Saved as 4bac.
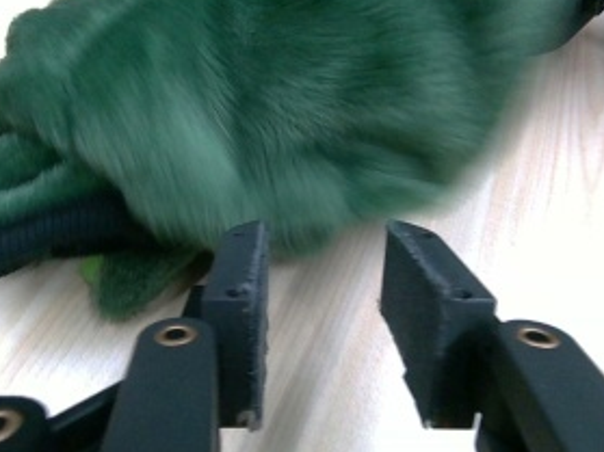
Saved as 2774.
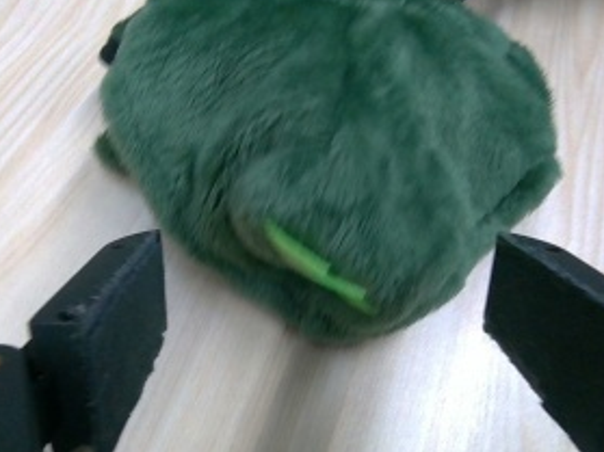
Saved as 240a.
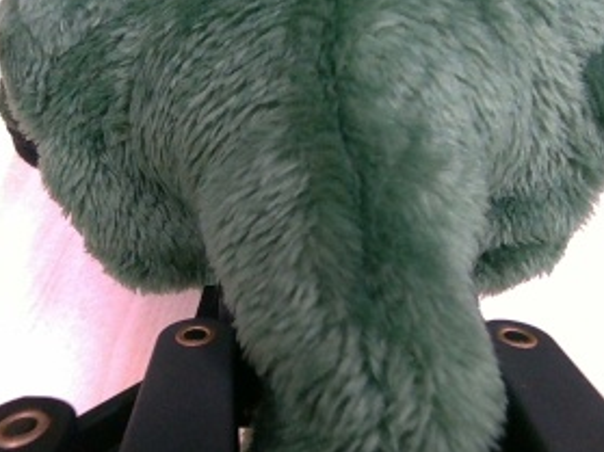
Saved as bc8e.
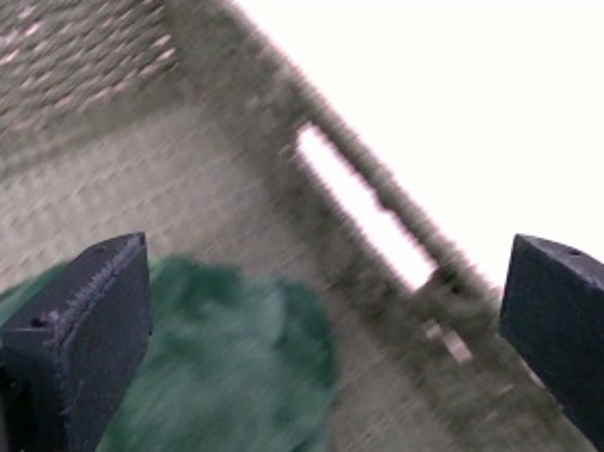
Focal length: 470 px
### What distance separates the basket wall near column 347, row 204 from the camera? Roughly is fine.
Roughly 8 inches.

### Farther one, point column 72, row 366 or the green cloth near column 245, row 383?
The green cloth near column 245, row 383.

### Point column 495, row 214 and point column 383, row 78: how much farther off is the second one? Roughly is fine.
Roughly 2 inches.

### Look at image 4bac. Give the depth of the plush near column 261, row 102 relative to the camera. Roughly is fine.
Roughly 5 inches.

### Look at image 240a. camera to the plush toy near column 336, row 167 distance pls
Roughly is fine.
Roughly 3 inches.

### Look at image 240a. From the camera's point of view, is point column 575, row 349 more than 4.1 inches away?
Yes.

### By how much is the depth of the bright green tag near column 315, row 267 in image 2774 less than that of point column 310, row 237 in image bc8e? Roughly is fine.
5 inches.

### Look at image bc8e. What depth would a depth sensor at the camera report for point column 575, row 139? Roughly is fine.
Roughly 13 inches.

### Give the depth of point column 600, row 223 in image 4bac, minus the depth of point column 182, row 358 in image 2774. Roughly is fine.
1 inch.

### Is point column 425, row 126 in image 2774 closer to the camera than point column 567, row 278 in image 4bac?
Yes.

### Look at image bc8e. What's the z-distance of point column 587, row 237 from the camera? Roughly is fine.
Roughly 11 inches.

